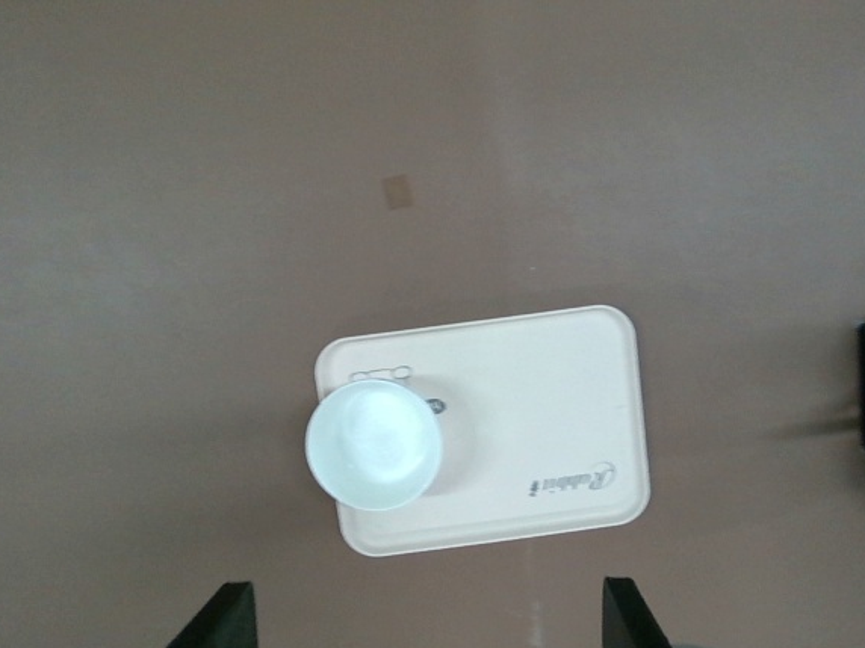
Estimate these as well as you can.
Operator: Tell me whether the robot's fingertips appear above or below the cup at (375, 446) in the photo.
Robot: Below
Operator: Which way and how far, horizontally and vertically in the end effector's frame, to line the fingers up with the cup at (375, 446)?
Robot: 8.0 cm to the left, 4.7 cm down
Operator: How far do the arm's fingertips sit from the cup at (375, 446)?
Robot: Around 40.6 cm
